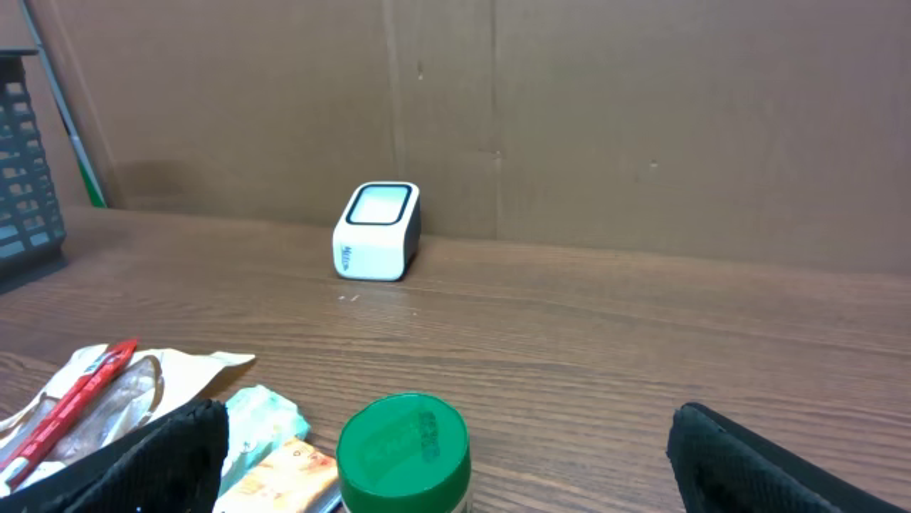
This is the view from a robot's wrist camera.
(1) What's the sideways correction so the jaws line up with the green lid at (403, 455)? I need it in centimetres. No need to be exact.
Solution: For the green lid at (403, 455): 2 cm left.
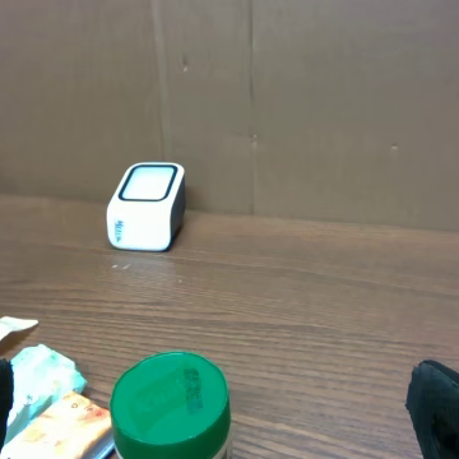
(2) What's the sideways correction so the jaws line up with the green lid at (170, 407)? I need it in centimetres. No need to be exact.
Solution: For the green lid at (170, 407): 2 cm left.
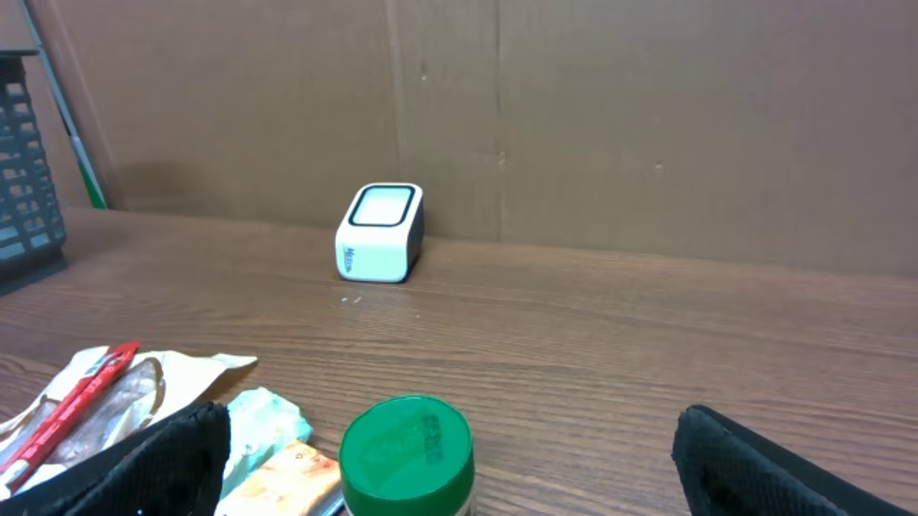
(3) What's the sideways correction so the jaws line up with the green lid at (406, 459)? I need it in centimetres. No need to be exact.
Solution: For the green lid at (406, 459): 2 cm left.
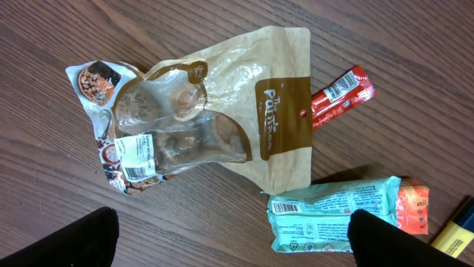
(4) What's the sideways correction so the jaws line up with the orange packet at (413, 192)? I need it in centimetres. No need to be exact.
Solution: For the orange packet at (413, 192): 18 cm right.
